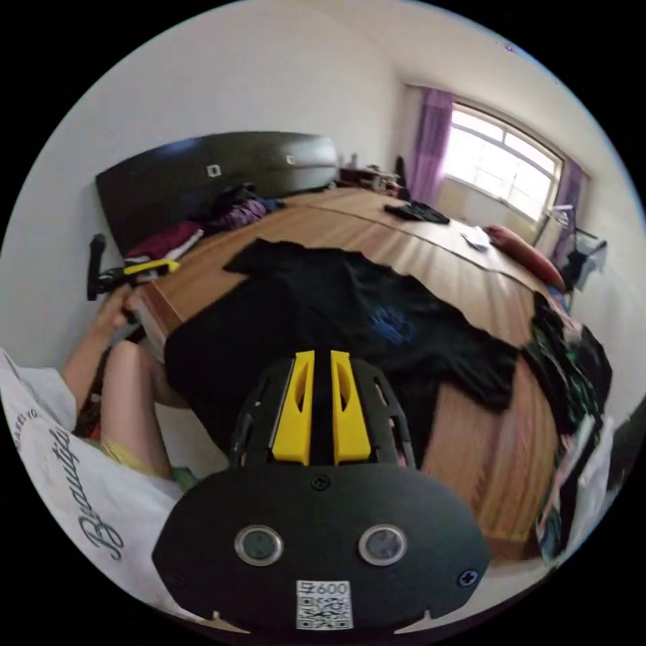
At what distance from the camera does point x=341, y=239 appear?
772 millimeters
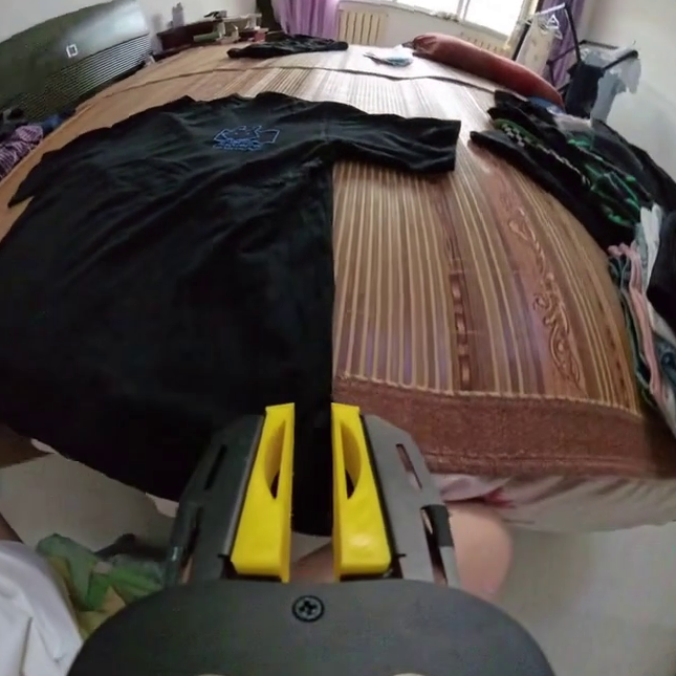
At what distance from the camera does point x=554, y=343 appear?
241 millimeters
